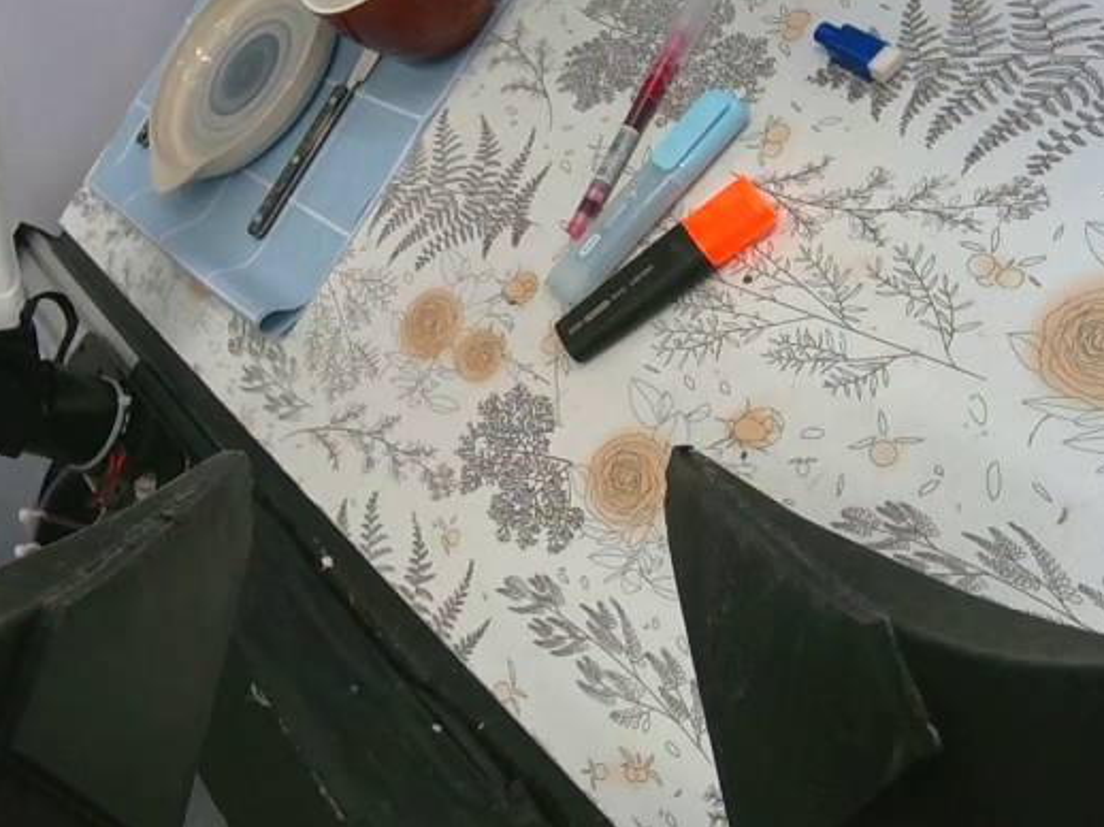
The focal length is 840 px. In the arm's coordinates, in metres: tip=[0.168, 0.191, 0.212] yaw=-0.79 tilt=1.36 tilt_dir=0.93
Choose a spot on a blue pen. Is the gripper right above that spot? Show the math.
Blue pen: at (719, 114)
Going straight down, the gripper lands at: (782, 616)
Error right in the image ≈ 0.011 m (as if seen from straight overhead; perspective puts the point's pixel left of the landing spot)
Error up in the image ≈ 0.210 m
Image right, in the arm's axes = (cos(yaw), sin(yaw)) = (cos(-0.79), sin(-0.79)) = (0.704, -0.710)
Image up, in the arm's axes = (-sin(yaw), cos(yaw)) = (0.710, 0.704)
Move = error right × image right + error up × image up = 0.011 × (0.704, -0.710) + 0.210 × (0.710, 0.704) = (0.157, 0.140) m
New position = tip + move = (0.168, 0.191) + (0.157, 0.140) = (0.325, 0.331) m
Distance to move = √(0.157² + 0.140²) = 0.210 m
Lined up (within 0.02 m)? 0.210 ≥ 0.02, so no
